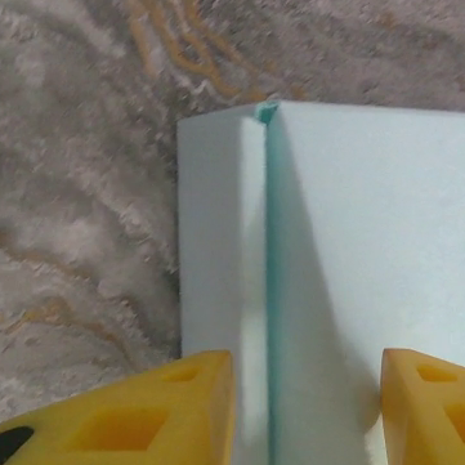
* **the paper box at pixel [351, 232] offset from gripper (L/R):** 9 millimetres right.
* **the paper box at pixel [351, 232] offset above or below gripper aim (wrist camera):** 18 millimetres up.
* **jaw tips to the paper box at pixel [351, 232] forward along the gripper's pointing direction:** 23 millimetres.
